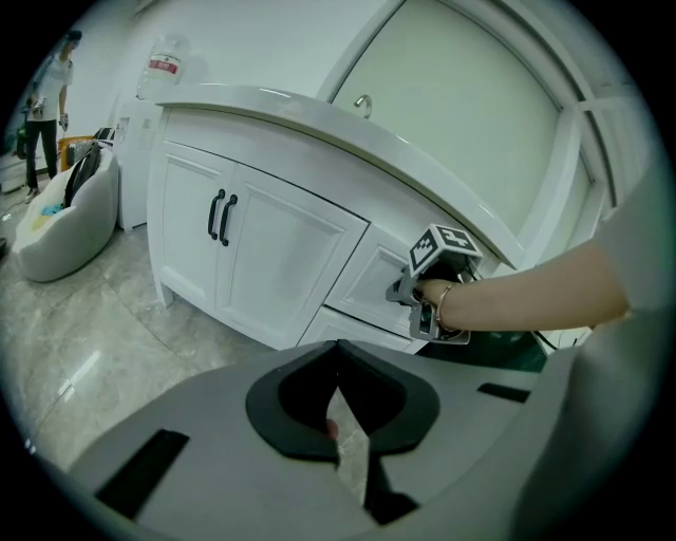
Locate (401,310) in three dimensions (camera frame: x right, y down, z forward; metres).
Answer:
(0.163, 0.105, 0.366)

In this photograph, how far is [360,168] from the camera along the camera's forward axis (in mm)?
245

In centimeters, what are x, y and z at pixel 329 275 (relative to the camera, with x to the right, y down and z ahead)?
(-1.4, 1.7, 34.5)

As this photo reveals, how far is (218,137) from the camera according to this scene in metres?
0.227

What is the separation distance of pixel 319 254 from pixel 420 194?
226 millimetres

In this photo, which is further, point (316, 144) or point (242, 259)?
point (242, 259)

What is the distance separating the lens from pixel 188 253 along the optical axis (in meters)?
0.363

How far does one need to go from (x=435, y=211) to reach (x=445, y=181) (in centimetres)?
6.5

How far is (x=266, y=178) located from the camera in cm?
26.5

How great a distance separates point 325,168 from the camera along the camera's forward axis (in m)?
0.250

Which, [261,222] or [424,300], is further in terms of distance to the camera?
[261,222]

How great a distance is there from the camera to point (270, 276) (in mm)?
364

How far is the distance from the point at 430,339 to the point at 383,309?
0.178 m

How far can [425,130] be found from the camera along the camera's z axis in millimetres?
302

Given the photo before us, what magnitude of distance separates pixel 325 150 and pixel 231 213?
236mm

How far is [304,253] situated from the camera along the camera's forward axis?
0.328 metres

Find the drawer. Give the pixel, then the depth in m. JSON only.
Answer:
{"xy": [370, 283], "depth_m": 0.342}

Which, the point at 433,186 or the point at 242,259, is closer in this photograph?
the point at 433,186
